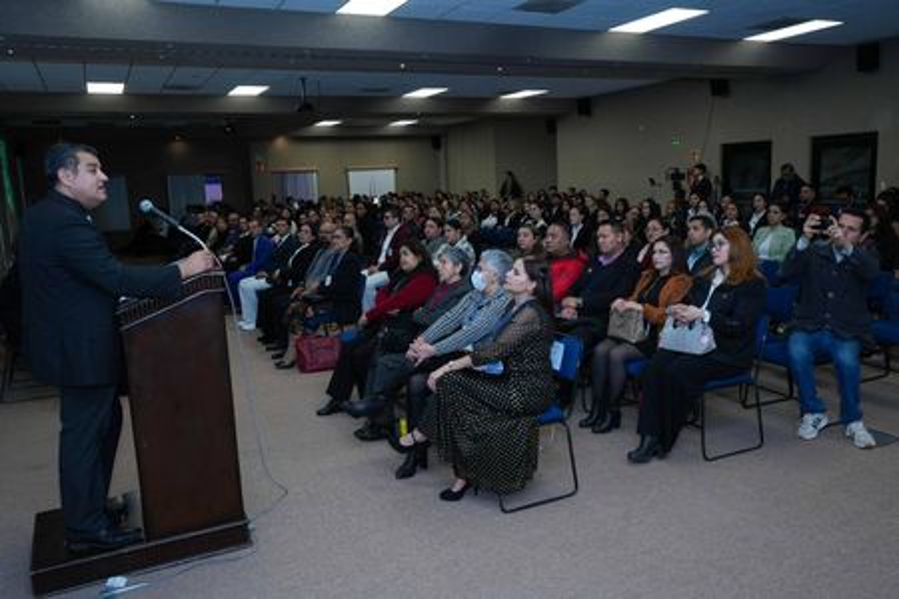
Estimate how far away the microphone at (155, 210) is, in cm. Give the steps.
Edges: (141, 200), (209, 251)
Real size across the line of sight ~ 33.7 cm
Size in pixels = sqrt((209 - 141)**2 + (251 - 200)**2) = 85 px
Focal length ~ 700 px
Depth = focal length * real size / size in pixels = 700 * 33.7 / 85 = 277.5 cm
